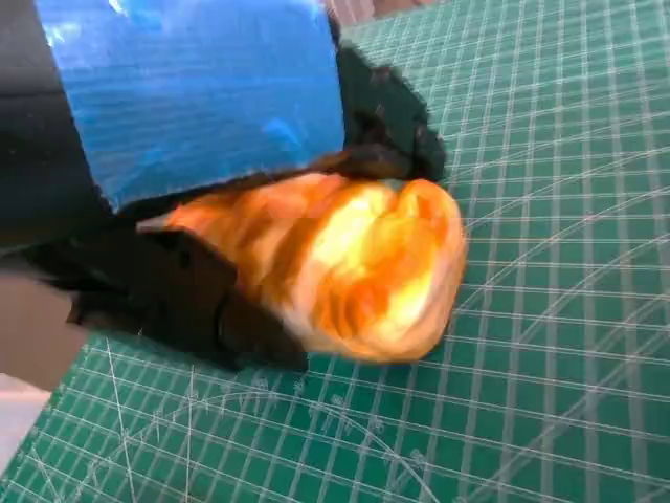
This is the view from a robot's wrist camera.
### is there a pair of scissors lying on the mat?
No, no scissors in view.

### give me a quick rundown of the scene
A dark gripper with a blue patch on it is at the left, next to a shiny orange and yellow item that looks like bread or a pastry. Underneath is a green surface printed with white grid lines and arcs. The image is blurry, probably from motion.

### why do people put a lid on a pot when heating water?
It traps heat so the water boils faster.

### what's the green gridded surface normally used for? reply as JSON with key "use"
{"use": "protecting a table and measuring while cutting materials"}

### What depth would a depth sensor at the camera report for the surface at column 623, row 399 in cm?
10.1 cm

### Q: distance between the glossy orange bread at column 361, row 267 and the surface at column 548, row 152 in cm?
9.7 cm

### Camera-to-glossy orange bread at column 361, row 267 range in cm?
10.6 cm

